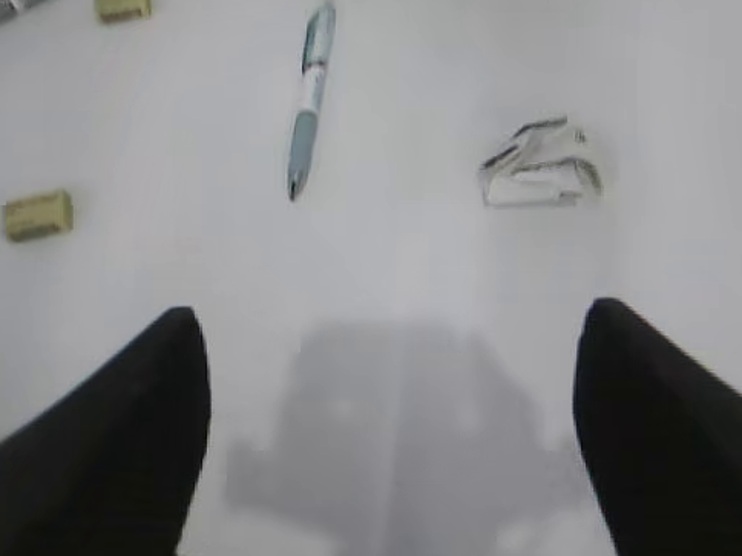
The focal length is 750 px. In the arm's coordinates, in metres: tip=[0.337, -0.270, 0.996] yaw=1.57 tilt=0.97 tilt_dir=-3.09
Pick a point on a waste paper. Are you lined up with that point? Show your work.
Waste paper: at (541, 164)
Going straight down, the gripper lands at: (428, 539)
Offset right in the picture ~ 0.065 m
Offset up in the picture ~ 0.172 m
Picture right, in the arm's axes = (cos(yaw), sin(yaw)) = (cos(1.57), sin(1.57)) = (0.001, 1.000)
Picture up, in the arm's axes = (-sin(yaw), cos(yaw)) = (-1.000, 0.001)
Move = offset right * picture right + offset up * picture up = 0.065 * (0.001, 1.000) + 0.172 * (-1.000, 0.001) = (-0.172, 0.065) m
New position = tip + move = (0.337, -0.270) + (-0.172, 0.065) = (0.165, -0.205) m
Length of the move = sqrt((-0.172)**2 + 0.065**2) = 0.184 m
Lined up (within 0.02 m)? 0.184 >= 0.02, so no
